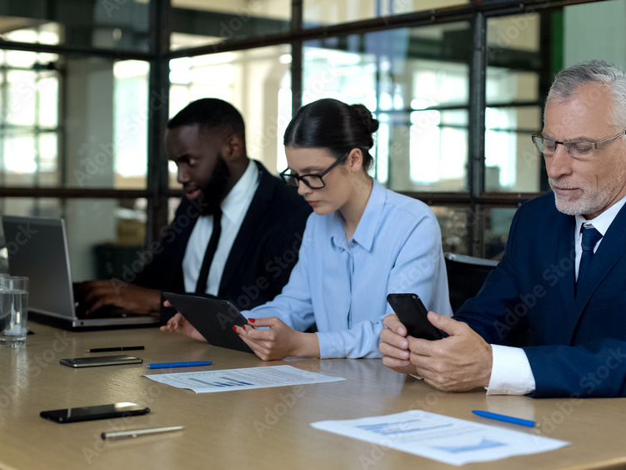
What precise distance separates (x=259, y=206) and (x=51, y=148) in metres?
2.57

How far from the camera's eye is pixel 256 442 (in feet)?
4.06

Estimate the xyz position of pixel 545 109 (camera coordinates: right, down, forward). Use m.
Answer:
(0.55, -0.29, 1.93)

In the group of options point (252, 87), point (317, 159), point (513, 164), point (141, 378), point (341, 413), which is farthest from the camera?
point (252, 87)

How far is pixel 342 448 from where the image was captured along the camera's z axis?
120 centimetres

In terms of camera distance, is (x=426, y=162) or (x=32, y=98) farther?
(x=32, y=98)

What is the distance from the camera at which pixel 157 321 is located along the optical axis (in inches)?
105

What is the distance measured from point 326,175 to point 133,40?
3.41 m

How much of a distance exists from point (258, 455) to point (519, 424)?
0.45 meters

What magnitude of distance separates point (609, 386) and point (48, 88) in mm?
4384

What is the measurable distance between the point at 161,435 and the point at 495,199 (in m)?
2.56

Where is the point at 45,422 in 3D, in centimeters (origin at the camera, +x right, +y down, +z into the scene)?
(-44, 31, 137)

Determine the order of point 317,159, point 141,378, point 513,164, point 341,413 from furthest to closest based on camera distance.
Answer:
point 513,164
point 317,159
point 141,378
point 341,413

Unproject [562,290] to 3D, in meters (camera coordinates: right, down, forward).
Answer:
(0.58, 0.13, 1.92)

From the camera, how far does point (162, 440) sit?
125 centimetres

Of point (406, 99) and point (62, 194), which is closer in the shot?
point (406, 99)

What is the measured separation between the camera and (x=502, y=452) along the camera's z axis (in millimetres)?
1169

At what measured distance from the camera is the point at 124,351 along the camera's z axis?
214 cm

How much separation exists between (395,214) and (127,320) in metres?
0.93

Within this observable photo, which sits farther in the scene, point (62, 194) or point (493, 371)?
point (62, 194)

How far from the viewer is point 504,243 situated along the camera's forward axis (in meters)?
3.55

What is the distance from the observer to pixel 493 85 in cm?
369

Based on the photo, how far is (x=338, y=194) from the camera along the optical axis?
2399mm
